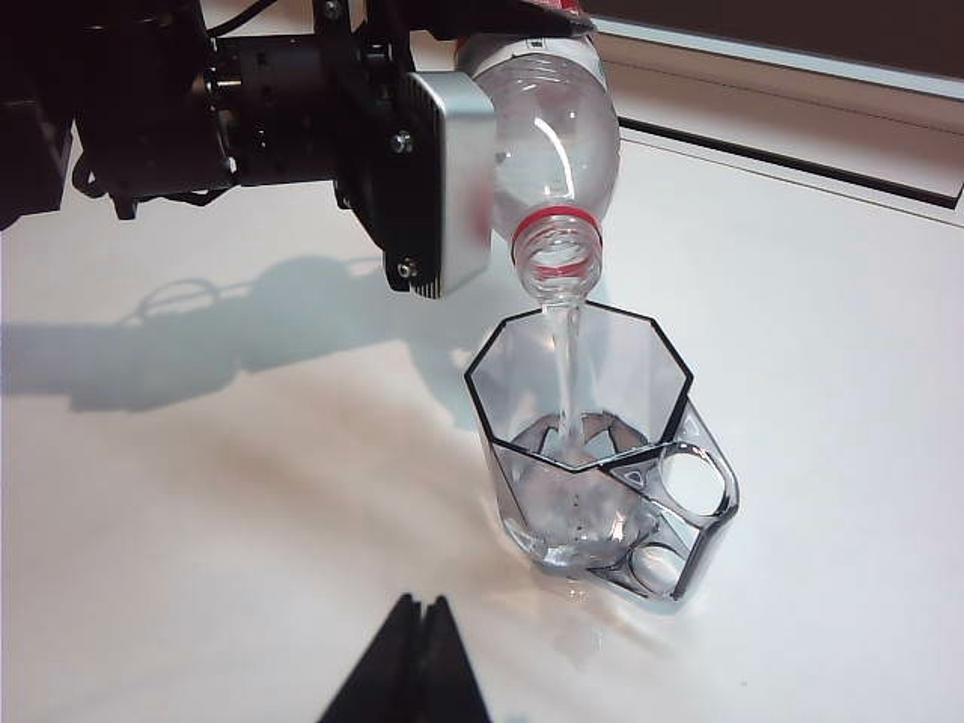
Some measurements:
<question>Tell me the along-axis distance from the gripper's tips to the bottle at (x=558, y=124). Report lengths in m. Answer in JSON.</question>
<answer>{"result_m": 0.189}</answer>
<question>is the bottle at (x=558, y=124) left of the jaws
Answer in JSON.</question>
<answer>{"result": false}</answer>
